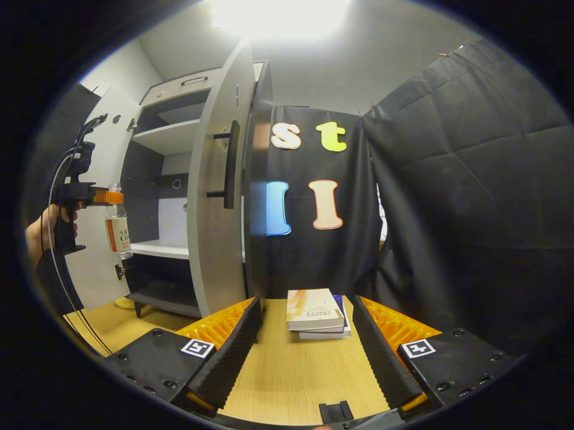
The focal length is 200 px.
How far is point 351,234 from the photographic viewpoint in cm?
95.7

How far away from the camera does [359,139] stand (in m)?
1.082

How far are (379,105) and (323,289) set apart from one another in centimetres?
122.1

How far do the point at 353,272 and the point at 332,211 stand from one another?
15.12 inches

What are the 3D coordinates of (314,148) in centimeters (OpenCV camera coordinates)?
(14.9, -43.8, 103.1)

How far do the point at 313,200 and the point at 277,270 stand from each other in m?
0.434

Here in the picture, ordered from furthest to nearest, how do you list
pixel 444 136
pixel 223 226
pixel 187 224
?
pixel 444 136 > pixel 223 226 > pixel 187 224

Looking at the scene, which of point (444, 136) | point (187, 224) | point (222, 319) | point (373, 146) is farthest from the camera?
point (373, 146)

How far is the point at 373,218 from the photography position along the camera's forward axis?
3.182 ft

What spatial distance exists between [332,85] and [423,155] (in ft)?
3.471

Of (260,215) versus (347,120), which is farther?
(347,120)

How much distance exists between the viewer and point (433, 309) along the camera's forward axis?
0.515 m

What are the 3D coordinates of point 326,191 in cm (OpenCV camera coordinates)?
(20.4, -14.2, 97.9)

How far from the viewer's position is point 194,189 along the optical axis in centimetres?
21.5

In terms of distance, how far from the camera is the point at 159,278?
67.7cm

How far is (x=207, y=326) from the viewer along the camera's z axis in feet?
0.302

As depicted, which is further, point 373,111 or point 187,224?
point 373,111

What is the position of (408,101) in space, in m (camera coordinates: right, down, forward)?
(0.589, -0.672, 0.652)

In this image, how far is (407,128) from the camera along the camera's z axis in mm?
691

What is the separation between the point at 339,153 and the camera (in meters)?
1.048

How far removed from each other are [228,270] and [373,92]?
168.6cm

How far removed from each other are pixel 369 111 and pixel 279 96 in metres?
0.656

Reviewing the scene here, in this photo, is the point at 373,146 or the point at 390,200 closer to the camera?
the point at 390,200
